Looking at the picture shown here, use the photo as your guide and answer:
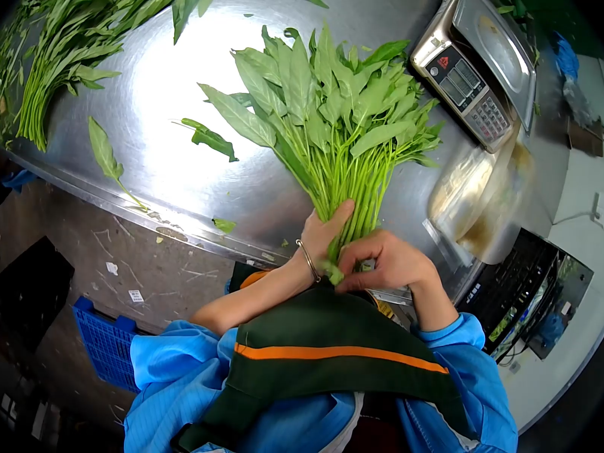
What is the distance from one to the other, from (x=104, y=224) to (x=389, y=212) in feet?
4.978

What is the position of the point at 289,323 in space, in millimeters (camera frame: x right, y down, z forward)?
(-13, 100, 224)

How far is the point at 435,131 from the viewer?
41.5 centimetres

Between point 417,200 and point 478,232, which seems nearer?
point 417,200

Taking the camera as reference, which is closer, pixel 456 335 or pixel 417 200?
pixel 456 335

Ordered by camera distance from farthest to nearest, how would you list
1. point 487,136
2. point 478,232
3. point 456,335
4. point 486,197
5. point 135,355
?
1. point 478,232
2. point 486,197
3. point 487,136
4. point 456,335
5. point 135,355

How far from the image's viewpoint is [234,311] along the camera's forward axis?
274 millimetres

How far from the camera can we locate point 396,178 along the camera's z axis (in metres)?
0.450

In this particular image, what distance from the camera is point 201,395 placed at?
133 mm

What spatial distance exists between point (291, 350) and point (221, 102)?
14.36 inches

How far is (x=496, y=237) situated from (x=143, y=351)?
2.982 feet

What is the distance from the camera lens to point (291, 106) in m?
0.325

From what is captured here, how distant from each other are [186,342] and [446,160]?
60.0cm

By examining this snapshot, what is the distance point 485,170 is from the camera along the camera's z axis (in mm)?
489

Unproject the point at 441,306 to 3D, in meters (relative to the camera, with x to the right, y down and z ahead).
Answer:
(0.188, 0.108, 0.259)

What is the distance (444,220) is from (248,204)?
47.5 cm

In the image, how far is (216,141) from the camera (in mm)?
351

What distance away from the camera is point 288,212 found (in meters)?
0.436

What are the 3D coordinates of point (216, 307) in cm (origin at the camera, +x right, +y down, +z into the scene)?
(-11.1, 10.7, 27.7)

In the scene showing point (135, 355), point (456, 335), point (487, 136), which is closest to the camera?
point (135, 355)

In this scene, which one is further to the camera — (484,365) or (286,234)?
(286,234)

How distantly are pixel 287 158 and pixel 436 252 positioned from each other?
47.4cm

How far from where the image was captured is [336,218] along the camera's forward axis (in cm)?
32.3
